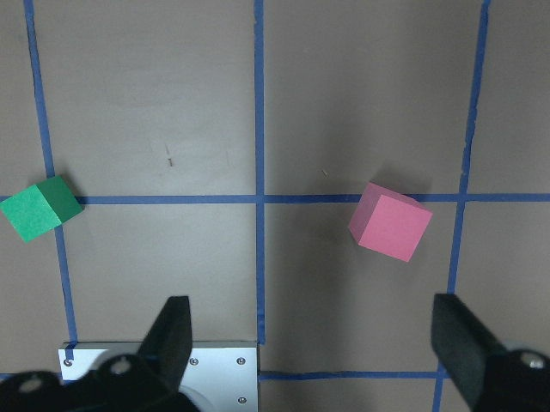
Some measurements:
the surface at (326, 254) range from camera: 48.6 cm
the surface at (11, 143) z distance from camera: 44.5 cm
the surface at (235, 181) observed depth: 46.1 cm
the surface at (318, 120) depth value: 44.5 cm
